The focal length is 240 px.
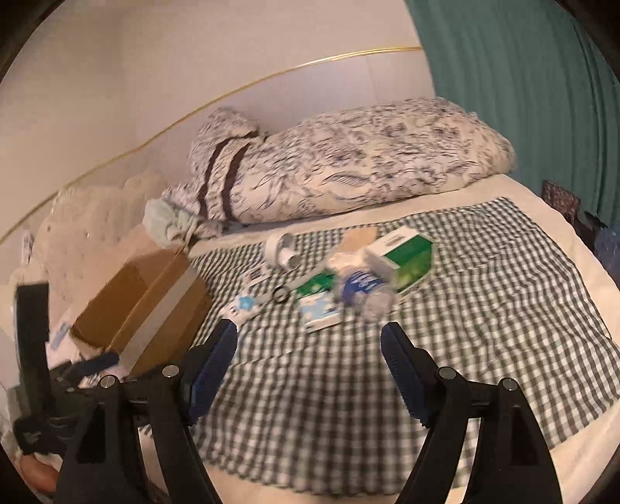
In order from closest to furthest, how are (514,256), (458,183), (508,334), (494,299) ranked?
(508,334) < (494,299) < (514,256) < (458,183)

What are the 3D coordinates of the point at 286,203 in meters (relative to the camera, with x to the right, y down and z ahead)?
(-0.061, -0.152, 0.626)

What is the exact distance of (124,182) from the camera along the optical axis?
127.5 centimetres

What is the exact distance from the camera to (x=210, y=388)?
0.08 meters

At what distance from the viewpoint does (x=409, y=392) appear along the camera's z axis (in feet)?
0.25

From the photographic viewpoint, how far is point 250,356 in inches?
13.90

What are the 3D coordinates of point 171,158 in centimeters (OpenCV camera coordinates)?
(-102.8, -76.0, 144.5)

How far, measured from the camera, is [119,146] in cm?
121.9

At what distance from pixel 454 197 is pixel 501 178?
0.792ft

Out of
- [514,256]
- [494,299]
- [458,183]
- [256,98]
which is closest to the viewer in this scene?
[494,299]

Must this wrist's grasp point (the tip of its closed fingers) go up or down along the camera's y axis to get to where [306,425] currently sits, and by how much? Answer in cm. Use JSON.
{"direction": "down", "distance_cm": 15.9}

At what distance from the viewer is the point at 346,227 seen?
1.928 ft

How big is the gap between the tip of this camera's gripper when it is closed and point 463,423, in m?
0.09

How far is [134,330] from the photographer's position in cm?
27.7

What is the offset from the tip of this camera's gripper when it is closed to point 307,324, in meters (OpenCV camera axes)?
(-0.004, 0.055, 0.207)

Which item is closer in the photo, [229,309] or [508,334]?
[508,334]

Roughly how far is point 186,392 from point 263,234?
0.68m

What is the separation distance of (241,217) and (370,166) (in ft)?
1.30

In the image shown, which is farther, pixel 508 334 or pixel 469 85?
pixel 469 85

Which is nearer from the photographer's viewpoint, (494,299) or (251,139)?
(494,299)

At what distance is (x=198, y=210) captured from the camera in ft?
2.28

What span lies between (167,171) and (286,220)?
1.41 meters

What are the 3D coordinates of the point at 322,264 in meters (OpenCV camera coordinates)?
(0.026, 0.007, 0.476)

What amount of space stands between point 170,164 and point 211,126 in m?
0.84

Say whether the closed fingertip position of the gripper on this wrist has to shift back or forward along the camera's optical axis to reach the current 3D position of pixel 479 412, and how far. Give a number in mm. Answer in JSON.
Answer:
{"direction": "back", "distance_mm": 73}

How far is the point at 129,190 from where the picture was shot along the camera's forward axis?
1.27 m

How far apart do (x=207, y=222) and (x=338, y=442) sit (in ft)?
2.54
